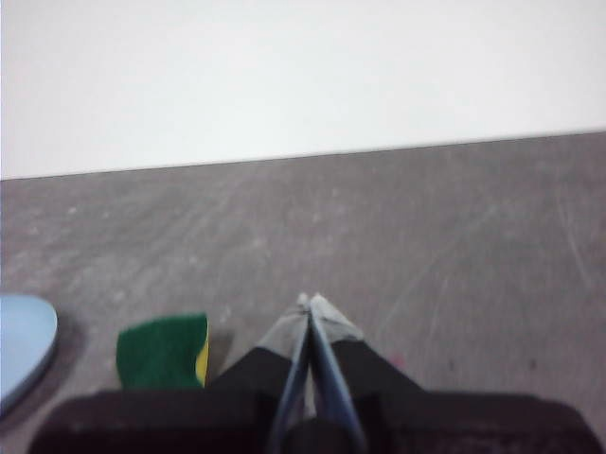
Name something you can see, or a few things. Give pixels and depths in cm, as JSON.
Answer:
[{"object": "cloth", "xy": [163, 352], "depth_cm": 29.8}, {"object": "plate", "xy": [21, 352], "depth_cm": 37.0}]

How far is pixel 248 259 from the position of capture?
470mm

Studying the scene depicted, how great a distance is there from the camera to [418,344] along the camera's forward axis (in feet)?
1.053

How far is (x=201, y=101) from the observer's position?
779 millimetres

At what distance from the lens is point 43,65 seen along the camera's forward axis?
0.792 meters

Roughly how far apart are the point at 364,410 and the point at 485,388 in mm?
247

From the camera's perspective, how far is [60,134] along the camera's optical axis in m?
0.849

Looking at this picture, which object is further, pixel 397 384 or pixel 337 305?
pixel 337 305

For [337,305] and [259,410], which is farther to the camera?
[337,305]

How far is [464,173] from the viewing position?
0.611 metres

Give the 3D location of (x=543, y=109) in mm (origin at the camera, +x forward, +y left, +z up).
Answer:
(702, -382, 191)

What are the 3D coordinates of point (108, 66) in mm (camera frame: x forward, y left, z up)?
(776, 365, 288)

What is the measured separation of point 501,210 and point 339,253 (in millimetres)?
197

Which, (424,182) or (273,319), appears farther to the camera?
(424,182)

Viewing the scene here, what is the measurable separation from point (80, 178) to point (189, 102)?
27.6cm

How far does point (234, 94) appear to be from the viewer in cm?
76.4

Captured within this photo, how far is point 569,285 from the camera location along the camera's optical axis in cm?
35.9

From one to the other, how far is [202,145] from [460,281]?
588mm
